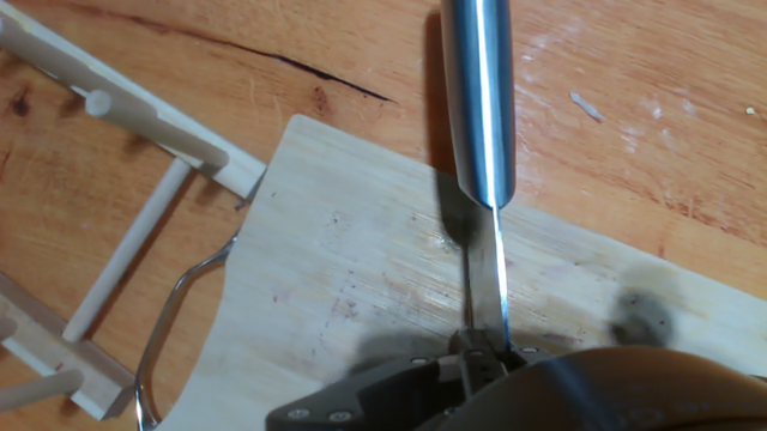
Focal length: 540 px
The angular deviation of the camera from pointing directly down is 8°.
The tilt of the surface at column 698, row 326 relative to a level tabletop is 4°.
